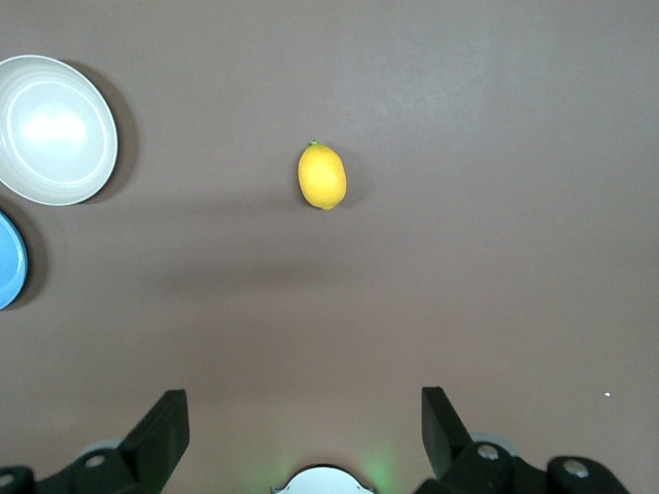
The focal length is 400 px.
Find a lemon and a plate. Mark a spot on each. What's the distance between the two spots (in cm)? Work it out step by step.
Lemon: pixel (321, 174), depth ≈ 51.4 cm
Plate: pixel (58, 129), depth ≈ 56.3 cm
Offset in the image plane ≈ 38.5 cm
Depth offset = 56.3 - 51.4 = 4.9 cm
Distance = √(offset in the image plane² + depth offset²) = √(38.5² + 4.9²) = 38.8 cm
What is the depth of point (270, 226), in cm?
59.5
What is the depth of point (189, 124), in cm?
56.2
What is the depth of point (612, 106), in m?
0.536
